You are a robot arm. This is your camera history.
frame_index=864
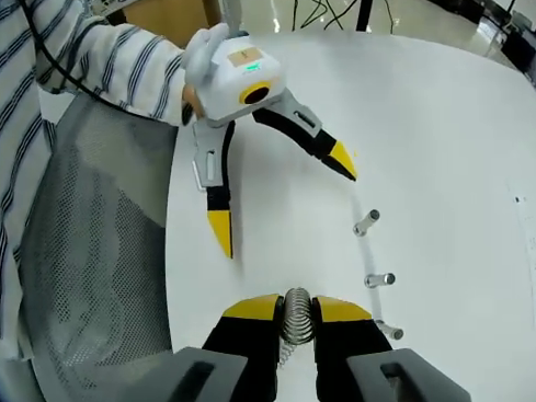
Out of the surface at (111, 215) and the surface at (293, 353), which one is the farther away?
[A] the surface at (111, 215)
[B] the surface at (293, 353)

[A]

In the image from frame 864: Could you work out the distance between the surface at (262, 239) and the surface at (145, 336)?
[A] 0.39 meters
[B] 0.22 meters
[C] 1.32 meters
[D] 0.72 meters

[B]

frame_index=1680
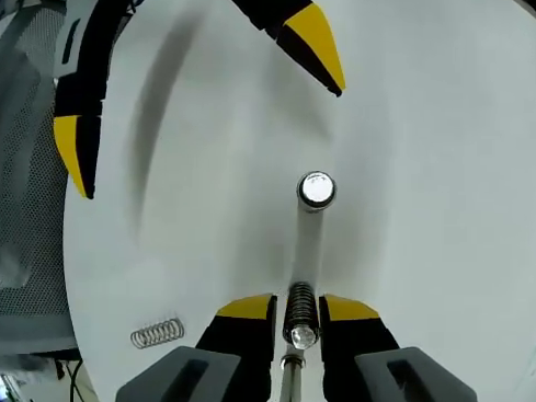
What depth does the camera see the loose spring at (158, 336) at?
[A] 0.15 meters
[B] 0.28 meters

[A]

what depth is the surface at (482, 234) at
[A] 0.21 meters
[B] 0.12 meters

[B]

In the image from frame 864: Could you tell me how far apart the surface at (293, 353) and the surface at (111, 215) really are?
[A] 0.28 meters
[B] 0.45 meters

[A]

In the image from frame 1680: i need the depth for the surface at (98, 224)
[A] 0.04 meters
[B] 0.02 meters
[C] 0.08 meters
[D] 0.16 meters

[D]

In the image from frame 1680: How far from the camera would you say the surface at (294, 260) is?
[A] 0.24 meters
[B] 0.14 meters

[B]

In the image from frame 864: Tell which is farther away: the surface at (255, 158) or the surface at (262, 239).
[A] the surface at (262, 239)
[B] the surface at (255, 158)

[B]

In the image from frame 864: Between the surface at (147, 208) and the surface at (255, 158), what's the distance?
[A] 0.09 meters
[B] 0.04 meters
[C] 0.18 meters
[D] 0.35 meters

[C]

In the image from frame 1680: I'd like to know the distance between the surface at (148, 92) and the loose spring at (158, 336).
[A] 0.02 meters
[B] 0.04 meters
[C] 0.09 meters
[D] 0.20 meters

[D]

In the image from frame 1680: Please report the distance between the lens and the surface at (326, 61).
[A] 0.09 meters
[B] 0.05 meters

[A]

